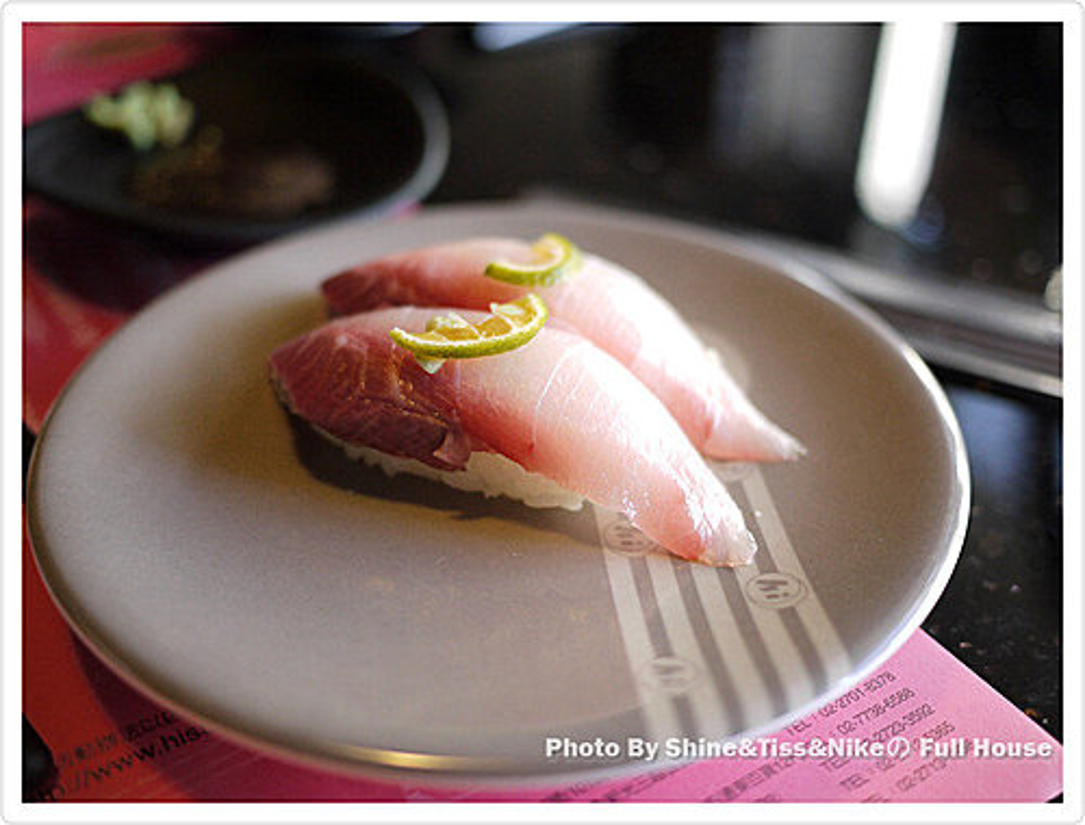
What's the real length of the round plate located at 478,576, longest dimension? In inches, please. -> 6.0 inches, roughly.
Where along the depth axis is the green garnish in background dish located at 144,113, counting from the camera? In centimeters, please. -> The green garnish in background dish located at 144,113 sits about 42.3 centimeters away.
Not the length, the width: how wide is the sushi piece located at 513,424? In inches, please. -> I'd say 1.2 inches.
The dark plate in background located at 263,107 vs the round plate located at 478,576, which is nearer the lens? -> That's the round plate.
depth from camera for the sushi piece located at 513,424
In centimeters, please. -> Roughly 27.1 centimeters from the viewpoint.
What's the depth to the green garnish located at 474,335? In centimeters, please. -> The green garnish located at 474,335 sits about 27.5 centimeters away.
